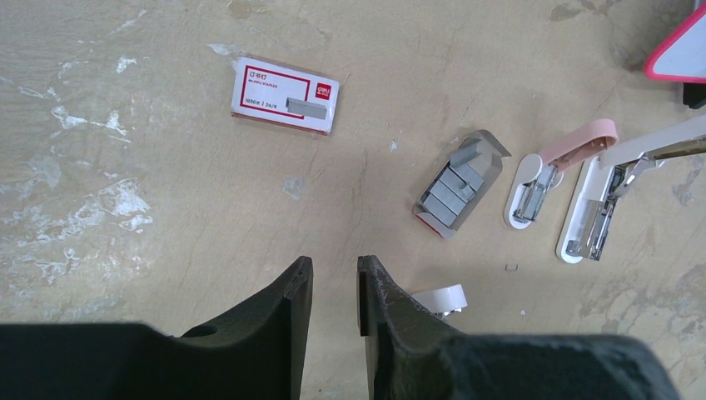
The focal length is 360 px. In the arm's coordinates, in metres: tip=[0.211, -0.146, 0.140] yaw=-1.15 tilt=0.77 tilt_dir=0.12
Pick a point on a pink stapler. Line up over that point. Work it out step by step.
Pink stapler: at (543, 167)
Going straight down, the gripper lands at: (299, 219)
Gap right in the picture ≈ 0.199 m
Gap up in the picture ≈ 0.041 m
Picture right, in the arm's axes = (cos(yaw), sin(yaw)) = (cos(-1.15), sin(-1.15)) = (0.408, -0.913)
Picture up, in the arm's axes = (-sin(yaw), cos(yaw)) = (0.913, 0.408)
Move = gap right * picture right + gap up * picture up = 0.199 * (0.408, -0.913) + 0.041 * (0.913, 0.408) = (0.119, -0.165) m
Goal = tip + move = (0.211, -0.146) + (0.119, -0.165) = (0.330, -0.311) m
Length of the move = sqrt(0.119^2 + (-0.165)^2) = 0.203 m
Already lined up (within 0.02 m)? 0.203 >= 0.02, so no
